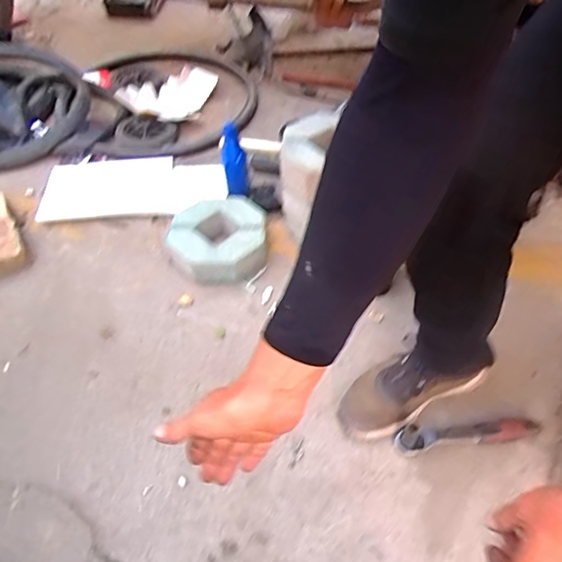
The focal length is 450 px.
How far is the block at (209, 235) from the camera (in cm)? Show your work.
Edge pixels: (163, 242), (268, 242)
True size ~ 22.3 cm
Size in the image = 268 - 163 = 105 px
Distance = focal length * true size / size in the image = 450 * 22.3 / 105 = 95.6 cm
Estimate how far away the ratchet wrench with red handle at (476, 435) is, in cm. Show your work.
Edge pixels: (393, 442), (536, 422)
True size ~ 23.4 cm
Size in the image = sqrt((536 - 393)**2 + (442 - 422)**2) = 144 px
Distance = focal length * true size / size in the image = 450 * 23.4 / 144 = 73.1 cm
